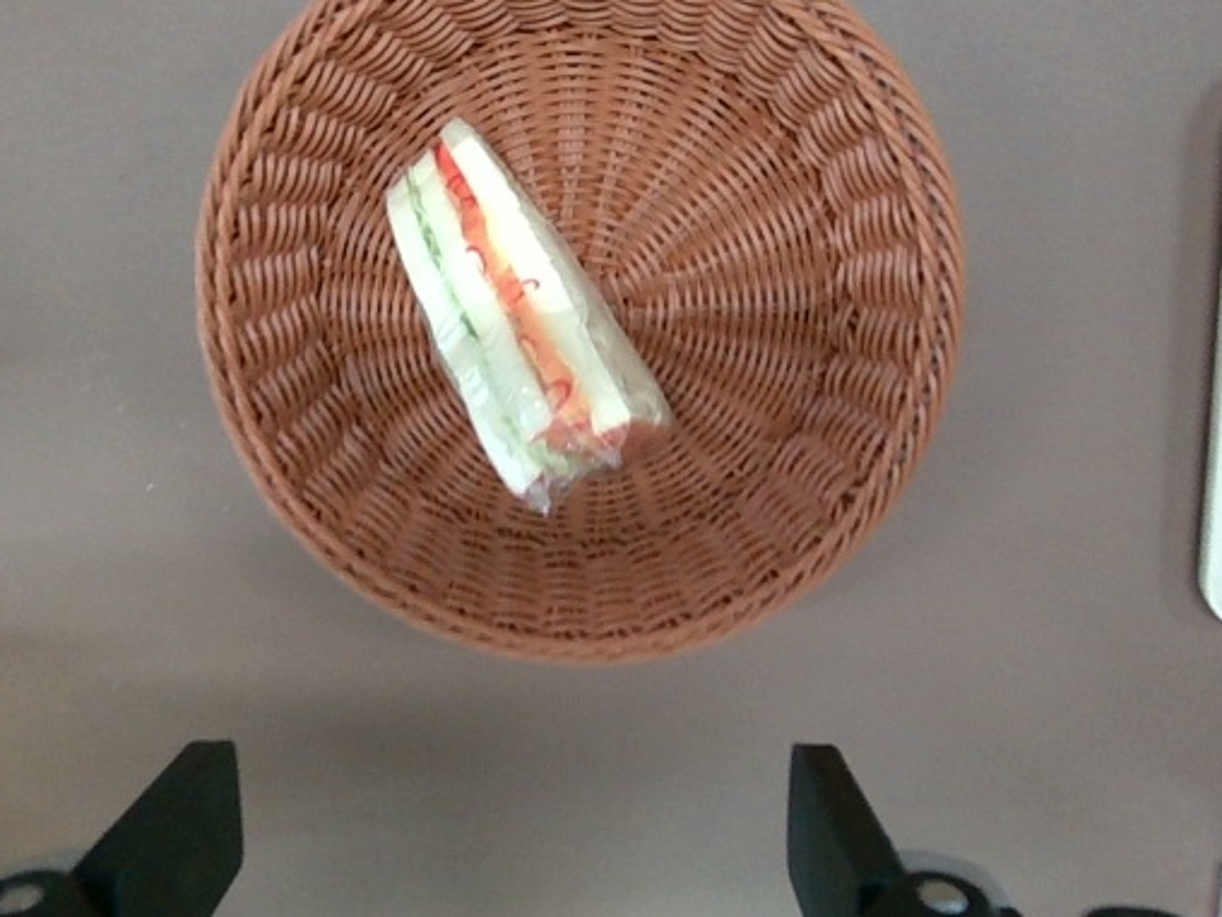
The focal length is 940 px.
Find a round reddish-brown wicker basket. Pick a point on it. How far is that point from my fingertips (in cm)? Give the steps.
Where the fingertips would meet: pixel (521, 757), depth ~ 16.3 cm
Round reddish-brown wicker basket: pixel (715, 131), depth ~ 36.9 cm
Ahead = object depth - fingertip depth = 36.9 - 16.3 = 20.6 cm
Right of the fingertips ~ 6.2 cm
Down from the fingertips ~ -18.2 cm
Straight-line distance = sqrt(ahead**2 + right**2 + down**2) = sqrt(20.6**2 + 6.2**2 + (-18.2)**2) = 28.2 cm
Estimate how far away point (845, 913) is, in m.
0.115
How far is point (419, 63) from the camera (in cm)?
35.9
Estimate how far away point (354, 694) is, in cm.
47.2
